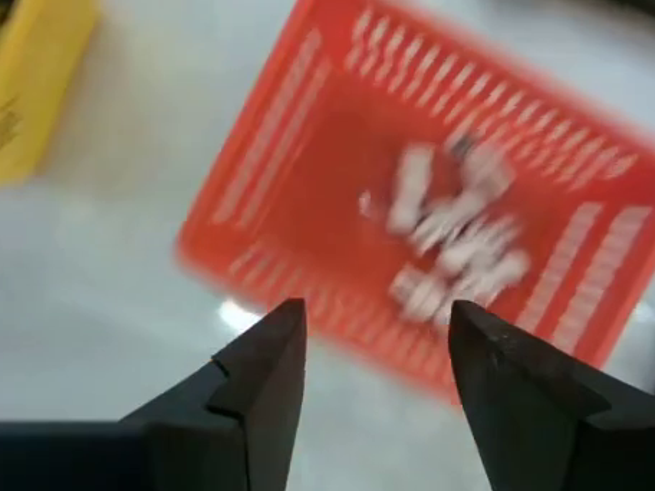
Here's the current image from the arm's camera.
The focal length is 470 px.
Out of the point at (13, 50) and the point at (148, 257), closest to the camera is the point at (13, 50).
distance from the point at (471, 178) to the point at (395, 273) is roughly 5.4 centimeters
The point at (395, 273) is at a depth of 21.2 centimeters.
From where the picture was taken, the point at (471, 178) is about 20.1 centimeters away.
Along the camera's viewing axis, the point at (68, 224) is 21.7 centimeters out.
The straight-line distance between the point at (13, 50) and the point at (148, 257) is 9.5 centimeters.
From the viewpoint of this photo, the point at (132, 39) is 21.3 centimeters away.
